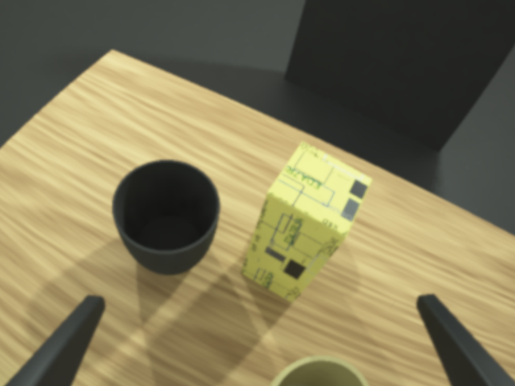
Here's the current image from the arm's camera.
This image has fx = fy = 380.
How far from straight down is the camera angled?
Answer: about 34 degrees
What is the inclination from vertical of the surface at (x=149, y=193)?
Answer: about 7 degrees
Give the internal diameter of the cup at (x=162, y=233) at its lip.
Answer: about 65 millimeters
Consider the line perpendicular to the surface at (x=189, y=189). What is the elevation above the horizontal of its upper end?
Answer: about 5 degrees
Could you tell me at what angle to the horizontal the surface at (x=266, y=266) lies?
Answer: about 90 degrees
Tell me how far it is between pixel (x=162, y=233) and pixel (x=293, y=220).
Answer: about 128 millimeters
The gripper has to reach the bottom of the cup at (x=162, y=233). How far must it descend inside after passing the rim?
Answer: about 59 millimeters
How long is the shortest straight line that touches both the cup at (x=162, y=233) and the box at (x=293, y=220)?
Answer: about 23 millimeters
